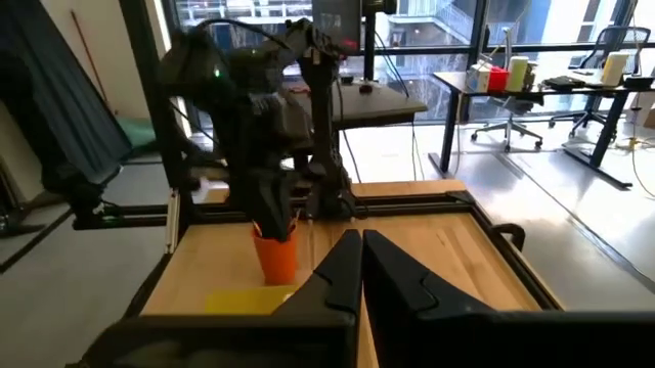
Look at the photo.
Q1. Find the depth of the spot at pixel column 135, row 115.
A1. Estimated at 349.6 centimeters.

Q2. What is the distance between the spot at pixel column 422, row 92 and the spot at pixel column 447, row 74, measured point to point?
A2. Best guess: 104.2 centimeters.

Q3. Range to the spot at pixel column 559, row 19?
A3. It's roughly 348.4 centimeters from the lens.

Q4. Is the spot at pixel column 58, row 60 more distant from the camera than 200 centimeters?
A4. yes

